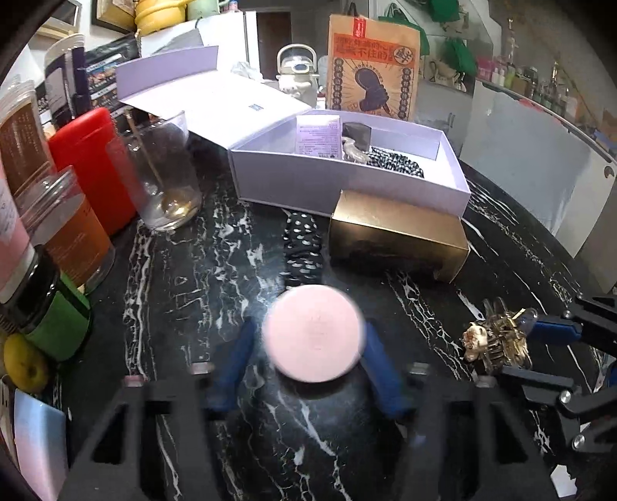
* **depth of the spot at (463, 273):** 16.7 centimeters
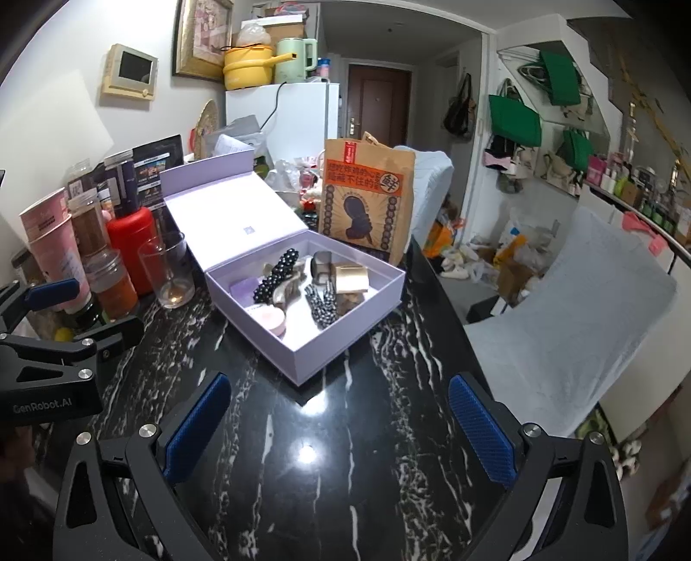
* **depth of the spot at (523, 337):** 66.9 centimeters
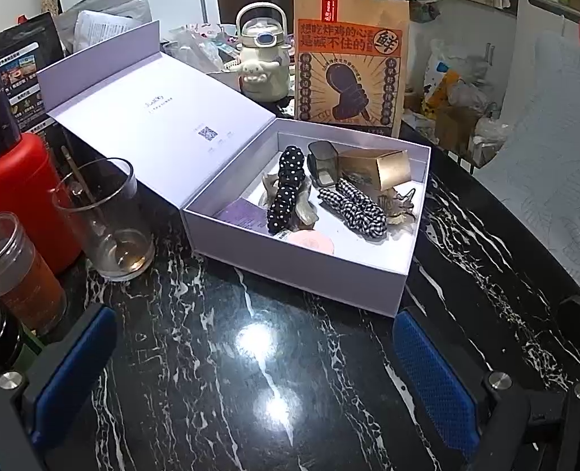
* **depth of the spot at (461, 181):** 45.2 centimeters
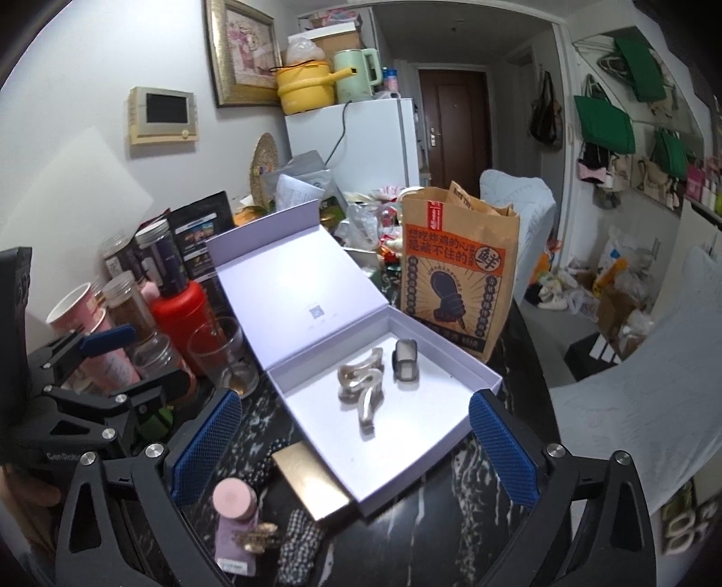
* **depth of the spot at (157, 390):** 11.7 centimeters
